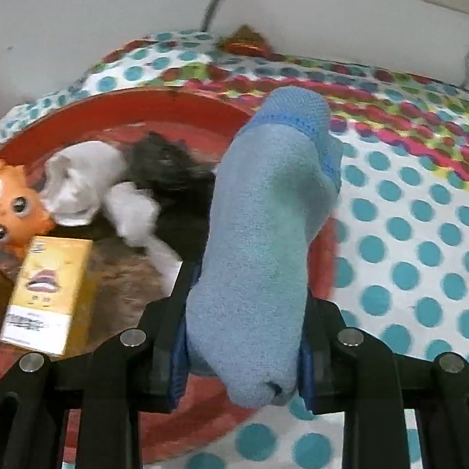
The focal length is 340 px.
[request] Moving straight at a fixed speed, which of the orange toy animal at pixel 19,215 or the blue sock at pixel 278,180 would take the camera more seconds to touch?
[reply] The orange toy animal.
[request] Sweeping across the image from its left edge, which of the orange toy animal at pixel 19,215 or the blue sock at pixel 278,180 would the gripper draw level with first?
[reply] The orange toy animal.
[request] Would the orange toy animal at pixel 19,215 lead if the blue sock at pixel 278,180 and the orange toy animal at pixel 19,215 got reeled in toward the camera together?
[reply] No.
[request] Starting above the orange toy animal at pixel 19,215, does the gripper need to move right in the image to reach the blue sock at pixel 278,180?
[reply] Yes.
